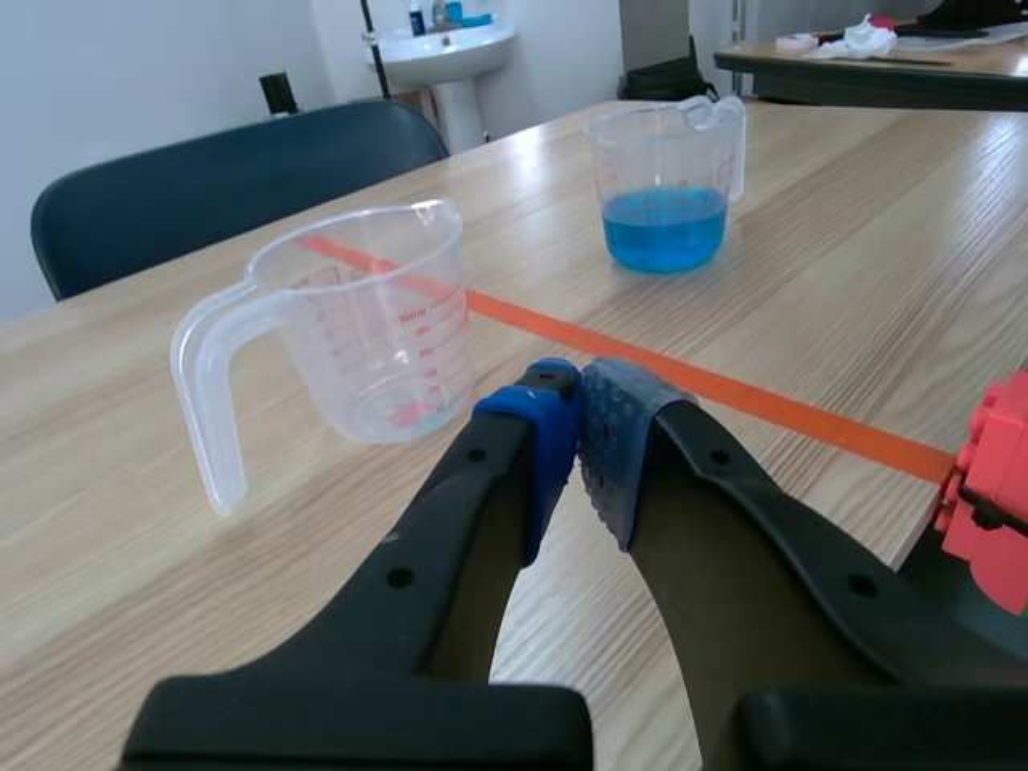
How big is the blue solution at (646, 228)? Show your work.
Physical size ≈ 7.3 cm
Opposite edges: (604, 228), (723, 228)
Size in the image = 723 - 604 = 119 px
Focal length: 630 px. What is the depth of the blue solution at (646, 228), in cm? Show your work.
Distance from the camera = focal length × physical size / size in the image = 630 × 7.3 / 119 = 38.6 cm
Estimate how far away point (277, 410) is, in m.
0.330
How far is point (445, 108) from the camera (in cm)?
242.9
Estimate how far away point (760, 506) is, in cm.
7.9
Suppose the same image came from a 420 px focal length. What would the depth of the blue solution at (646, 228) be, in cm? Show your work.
Distance from the camera = focal length × physical size / size in the image = 420 × 7.3 / 119 = 25.8 cm
